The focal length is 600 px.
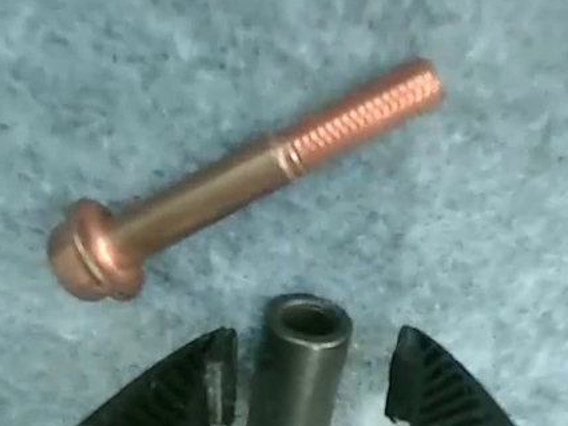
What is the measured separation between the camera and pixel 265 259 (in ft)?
0.395

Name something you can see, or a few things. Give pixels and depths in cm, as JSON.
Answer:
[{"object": "dark sleeve", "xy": [300, 381], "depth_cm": 11.1}, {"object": "copper bolt", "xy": [231, 184], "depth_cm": 10.5}]

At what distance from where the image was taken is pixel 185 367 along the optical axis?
0.109 metres

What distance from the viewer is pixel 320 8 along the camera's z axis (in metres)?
0.101

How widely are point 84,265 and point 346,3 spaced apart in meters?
0.063

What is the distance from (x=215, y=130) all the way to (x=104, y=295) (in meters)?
0.036

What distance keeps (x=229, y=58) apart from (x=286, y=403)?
0.212 ft

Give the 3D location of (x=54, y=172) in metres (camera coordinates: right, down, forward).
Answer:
(-0.043, -0.007, 0.114)

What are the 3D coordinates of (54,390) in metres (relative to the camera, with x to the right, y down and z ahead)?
(-0.052, 0.040, 0.135)

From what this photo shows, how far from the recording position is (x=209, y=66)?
0.105m

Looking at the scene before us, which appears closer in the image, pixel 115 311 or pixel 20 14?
pixel 20 14

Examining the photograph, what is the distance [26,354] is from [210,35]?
0.263ft

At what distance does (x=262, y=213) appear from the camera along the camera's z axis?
4.58 inches

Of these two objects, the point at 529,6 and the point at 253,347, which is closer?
the point at 529,6

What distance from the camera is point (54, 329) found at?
128mm

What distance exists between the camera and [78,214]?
108 mm

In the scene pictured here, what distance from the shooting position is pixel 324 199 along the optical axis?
115mm
